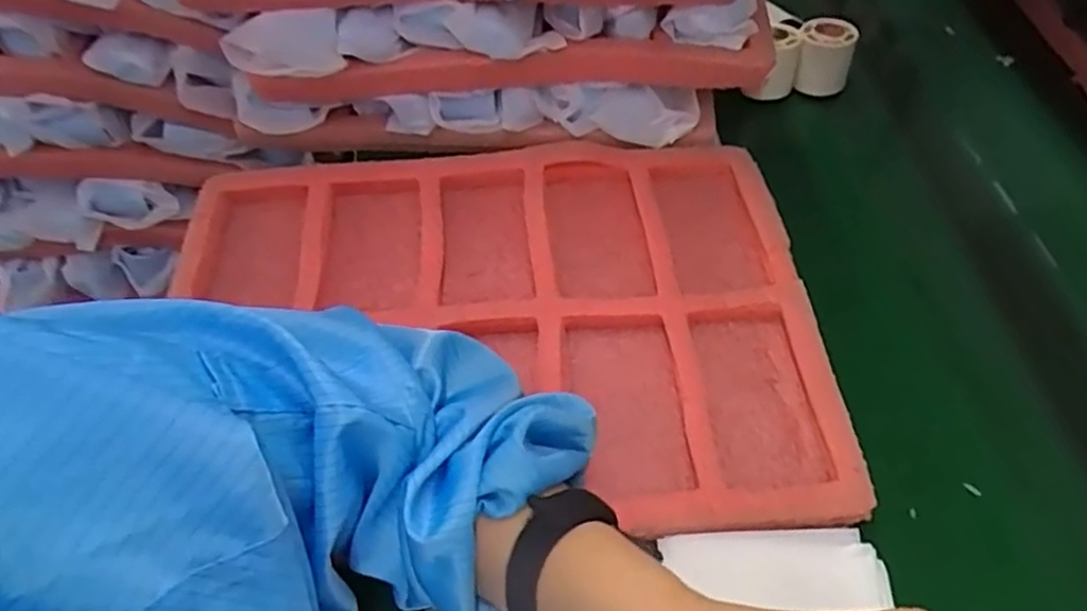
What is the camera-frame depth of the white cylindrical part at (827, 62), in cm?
71.1
